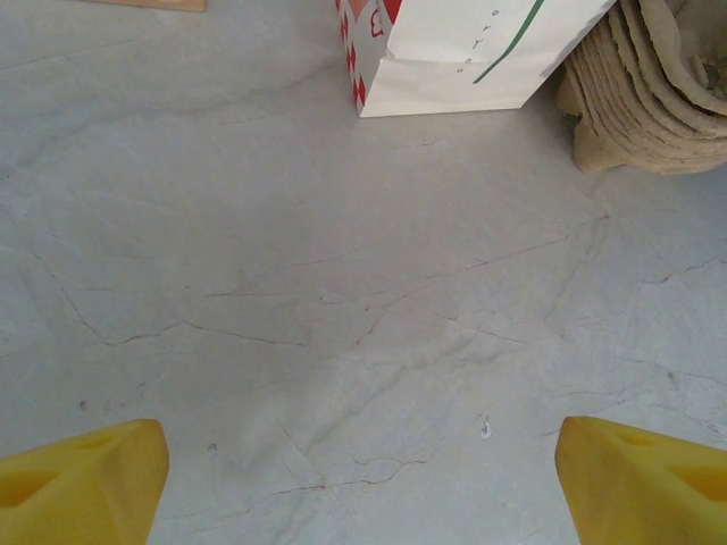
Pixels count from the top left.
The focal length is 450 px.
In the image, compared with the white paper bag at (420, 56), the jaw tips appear lower.
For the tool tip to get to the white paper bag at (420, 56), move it 3.1 cm right, 7.3 cm up and 17.7 cm forward.
